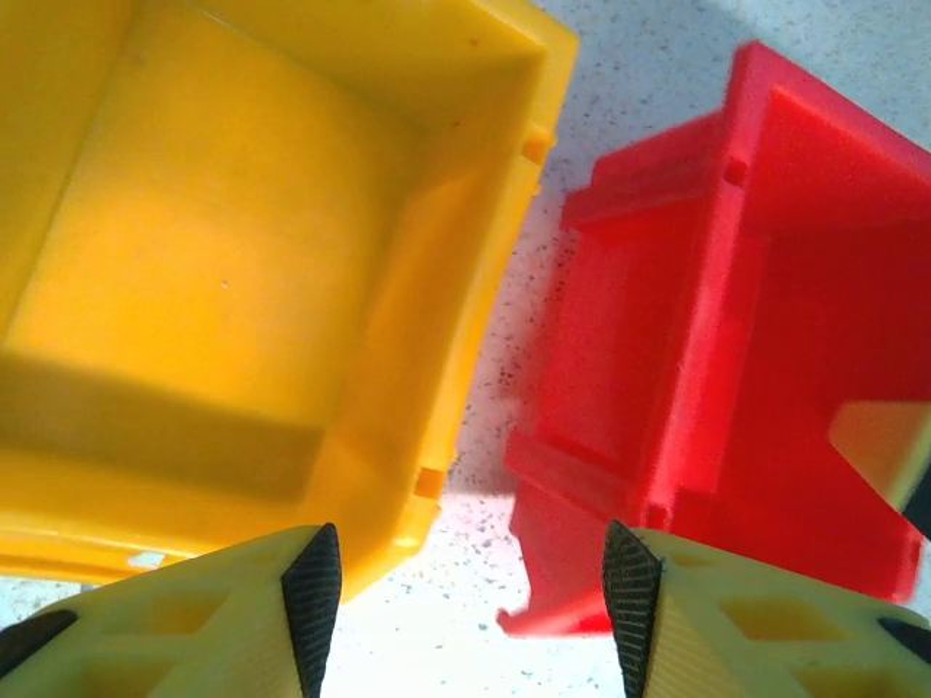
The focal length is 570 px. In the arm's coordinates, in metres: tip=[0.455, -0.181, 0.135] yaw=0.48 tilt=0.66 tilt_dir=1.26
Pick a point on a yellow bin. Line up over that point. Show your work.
Yellow bin: pixel (264, 197)
Going straight down, the gripper lands at: (312, 438)
Gap right in the picture ~ -0.016 m
Gap up in the picture ~ 0.083 m
Picture right, in the arm's axes = (cos(yaw), sin(yaw)) = (cos(0.48), sin(0.48)) = (0.887, 0.462)
Picture up, in the arm's axes = (-sin(yaw), cos(yaw)) = (-0.462, 0.887)
Move = gap right * picture right + gap up * picture up = -0.016 * (0.887, 0.462) + 0.083 * (-0.462, 0.887) = (-0.053, 0.066) m
Goal = tip + move = (0.455, -0.181) + (-0.053, 0.066) = (0.402, -0.115) m
Distance to move = sqrt((-0.053)**2 + 0.066**2) = 0.085 m
Lined up already (within 0.02 m)? 0.085 >= 0.02, so no
